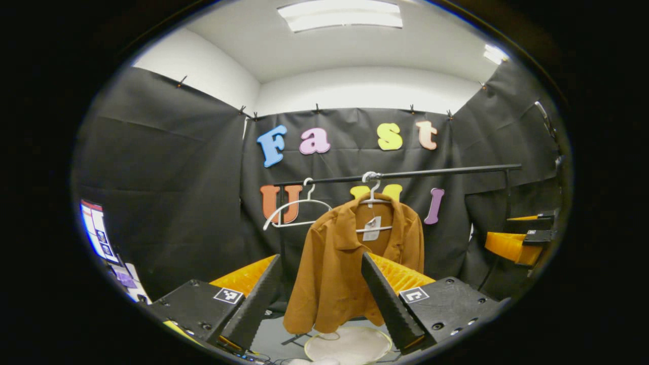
Based on this photo, what's the distance between the spot at x=320, y=162 and the brown shirt @ x=349, y=253? In centimetres, please. Answer in a sentence.
The real-world distance between the spot at x=320, y=162 and the brown shirt @ x=349, y=253 is approximately 74cm.
Which object lies further away from the lens, the black rail @ x=406, y=175 or the spot at x=202, y=250? Answer in a sentence.
Seen from the camera, of the black rail @ x=406, y=175 and the spot at x=202, y=250 the further one is the spot at x=202, y=250.
How much deeper does the spot at x=353, y=125 sit in the image than the brown shirt @ x=349, y=253? In centimetres, please. Answer in a sentence.
How much farther the spot at x=353, y=125 is than the brown shirt @ x=349, y=253 from the camera: 65cm.
Q: distance between the spot at x=353, y=125 and the black rail @ x=406, y=175? In centimetres, please. Answer in a sentence.
As the crow flies, the spot at x=353, y=125 to the black rail @ x=406, y=175 is 80cm.
